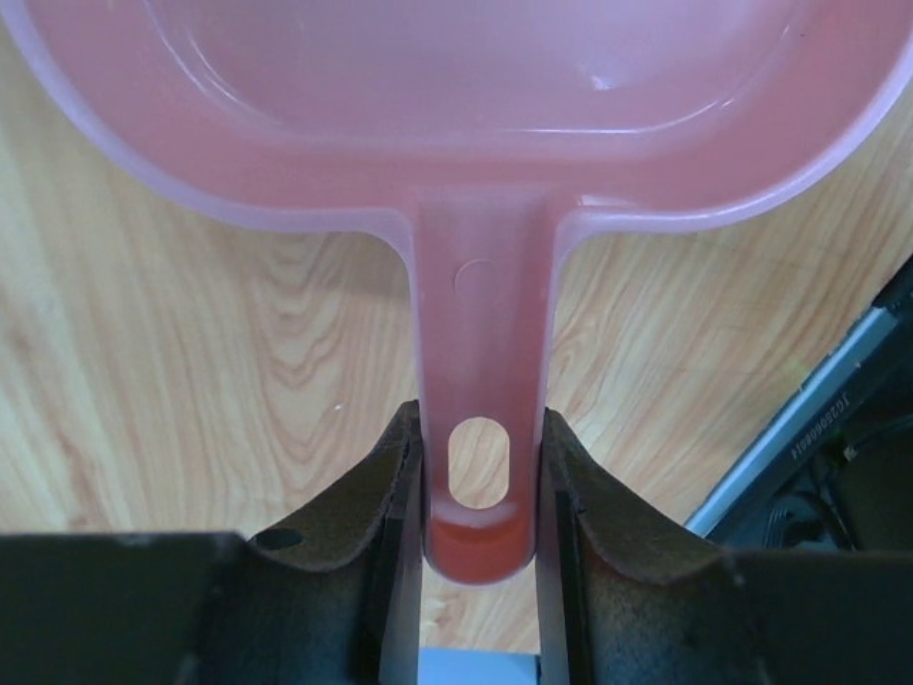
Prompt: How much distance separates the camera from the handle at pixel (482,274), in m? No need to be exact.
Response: Roughly 0.11 m.

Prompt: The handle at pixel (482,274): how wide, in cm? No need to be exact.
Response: 2 cm, roughly.

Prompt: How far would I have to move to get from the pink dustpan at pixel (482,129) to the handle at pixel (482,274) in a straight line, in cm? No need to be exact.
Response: ~4 cm

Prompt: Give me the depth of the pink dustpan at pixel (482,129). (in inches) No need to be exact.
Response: Approximately 5 in.

